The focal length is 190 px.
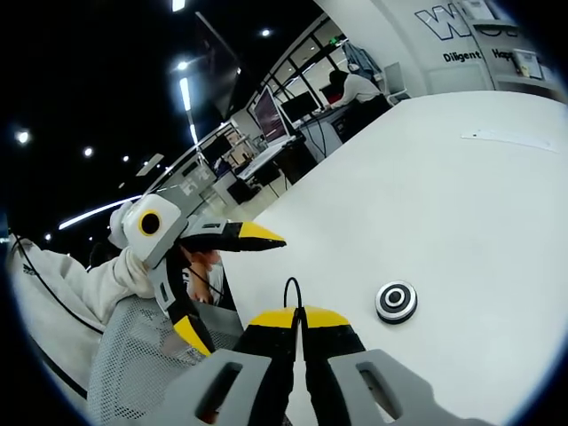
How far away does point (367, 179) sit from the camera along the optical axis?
375 mm

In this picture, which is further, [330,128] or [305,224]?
[330,128]

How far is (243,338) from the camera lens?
6.6 centimetres

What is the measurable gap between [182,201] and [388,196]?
5196 mm

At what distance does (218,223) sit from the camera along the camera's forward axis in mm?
203

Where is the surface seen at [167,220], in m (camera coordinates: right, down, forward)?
(-0.140, 0.002, 0.177)

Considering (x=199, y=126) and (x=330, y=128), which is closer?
(x=330, y=128)

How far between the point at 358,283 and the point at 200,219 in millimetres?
207

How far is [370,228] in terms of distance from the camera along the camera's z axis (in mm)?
265

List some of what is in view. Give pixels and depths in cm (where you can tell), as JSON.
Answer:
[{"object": "ring", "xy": [292, 287]}, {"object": "wheel", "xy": [397, 301], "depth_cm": 14.3}]

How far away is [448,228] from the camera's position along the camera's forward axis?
174 mm

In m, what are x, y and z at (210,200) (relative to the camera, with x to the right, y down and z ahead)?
(-2.096, -0.471, 4.503)

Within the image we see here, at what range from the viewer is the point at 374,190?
332mm

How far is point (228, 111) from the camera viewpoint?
786 millimetres

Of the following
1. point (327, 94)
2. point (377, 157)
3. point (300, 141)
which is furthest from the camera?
point (327, 94)

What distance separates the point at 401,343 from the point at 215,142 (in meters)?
3.77

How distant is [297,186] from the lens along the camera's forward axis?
0.58m

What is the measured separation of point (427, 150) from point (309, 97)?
260.7cm
